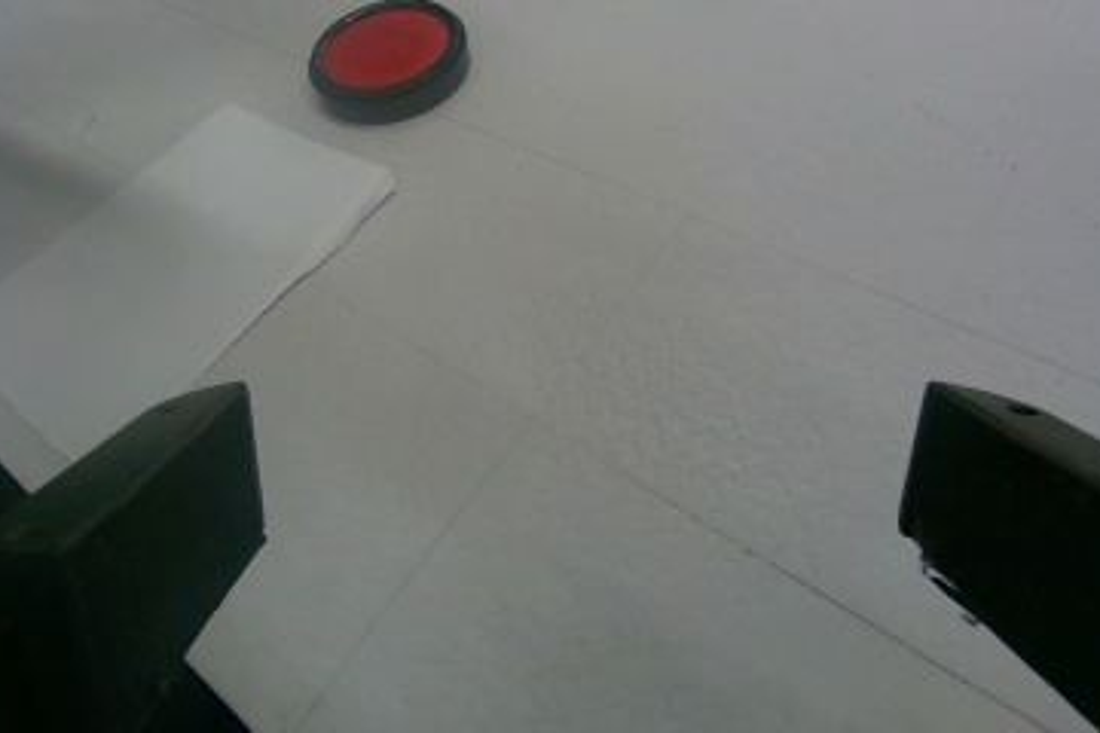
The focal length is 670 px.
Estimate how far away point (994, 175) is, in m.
0.216
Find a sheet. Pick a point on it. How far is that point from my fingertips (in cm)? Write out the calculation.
Where the fingertips would meet: pixel (570, 404), depth ≈ 11.2 cm
Sheet: pixel (163, 267), depth ≈ 24.9 cm
Ahead = object depth − fingertip depth = 24.9 − 11.2 = 13.7 cm
Right of the fingertips ≈ -14.2 cm
Down from the fingertips ≈ -4.4 cm
Total distance = √(ahead² + right² + down²) = √(13.7² + (-14.2)² + (-4.4)²) = 20.2 cm
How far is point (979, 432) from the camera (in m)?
0.079
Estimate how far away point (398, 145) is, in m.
0.265
